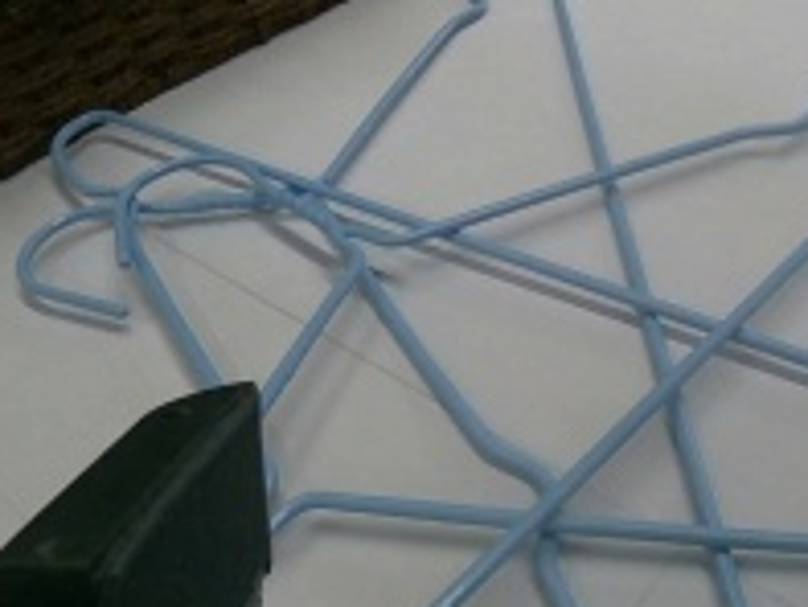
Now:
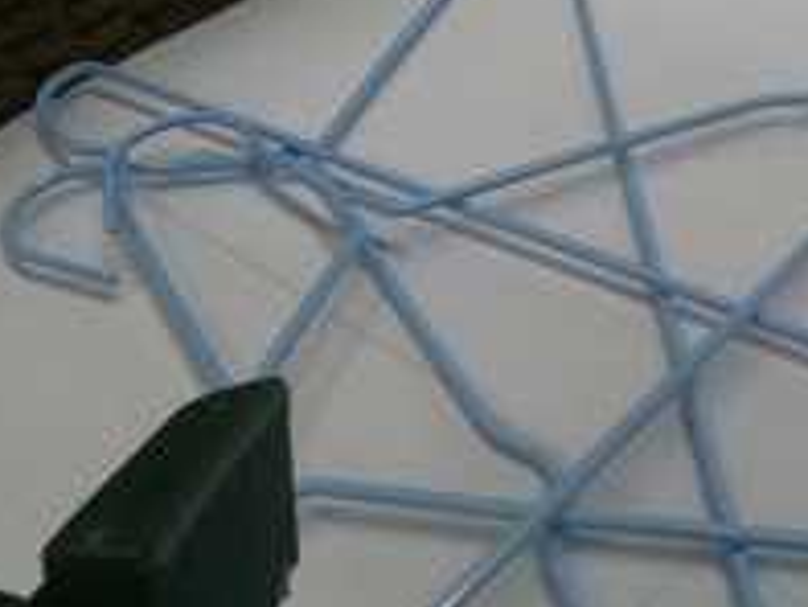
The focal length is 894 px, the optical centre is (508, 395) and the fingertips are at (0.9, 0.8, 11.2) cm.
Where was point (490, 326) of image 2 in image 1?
[483, 347]
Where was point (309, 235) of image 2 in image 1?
[311, 268]
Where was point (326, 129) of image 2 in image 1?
[327, 168]
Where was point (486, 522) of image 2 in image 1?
[478, 531]
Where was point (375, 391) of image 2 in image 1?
[373, 411]
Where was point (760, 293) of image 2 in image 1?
[741, 311]
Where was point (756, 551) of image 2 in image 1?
[740, 552]
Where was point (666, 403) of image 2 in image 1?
[651, 415]
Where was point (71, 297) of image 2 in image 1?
[84, 329]
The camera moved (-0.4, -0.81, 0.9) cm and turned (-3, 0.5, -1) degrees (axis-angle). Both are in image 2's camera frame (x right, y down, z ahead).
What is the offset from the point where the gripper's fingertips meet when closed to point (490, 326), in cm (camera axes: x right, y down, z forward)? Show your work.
In image 1: (483, 347)
Lens distortion: small
Corrected for the turn = (483, 347) rotated by (3, -0.5, 1) degrees = (476, 299)
Shift in y = 299 - 326 = -27 px
Pixels from centre = 299 - 395 = -96 px
Depth = (focal length × move down - pixels from centre × move ahead) / shift = (894 × (-0.81) - (-96) × 0.9) / (-27) = (-724.14 - (-86.4)) / (-27) = -637.74 / (-27) = 23.6 cm
Right of the camera = (x - centre x) × depth / focal length = (490 - 508) × 23.6 / 894 = -0.5 cm
Down from the camera = (y - centre y) × depth / focal length = (326 - 395) × 23.6 / 894 = -1.8 cm
From the fingertips = (right, down, depth) - fingertips = (-0.5, -1.8, 23.6) - (0.9, 0.8, 11.2) = (-1.4, -2.6, 12.4) cm
Between the fingers? no
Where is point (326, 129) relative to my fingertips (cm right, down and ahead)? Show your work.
In image 1: (327, 168)
Lens distortion: small
Corrected for the turn = (327, 168) rotated by (3, -0.5, 1) degrees = (321, 114)
Shift in y = 114 - 129 = -15 px
Pixels from centre = 114 - 395 = -281 px
Depth = (focal length × move down - pixels from centre × move ahead) / shift = (894 × (-0.81) - (-281) × 0.9) / (-15) = (-724.14 - (-252.9)) / (-15) = -471.24 / (-15) = 31.4 cm
Right of the camera = (x - centre x) × depth / focal length = (326 - 508) × 31.4 / 894 = -6.4 cm
Down from the camera = (y - centre y) × depth / focal length = (129 - 395) × 31.4 / 894 = -9.3 cm
From the fingertips = (right, down, depth) - fingertips = (-6.4, -9.3, 31.4) - (0.9, 0.8, 11.2) = (-7.3, -10.1, 20.2) cm
Between the fingers? no
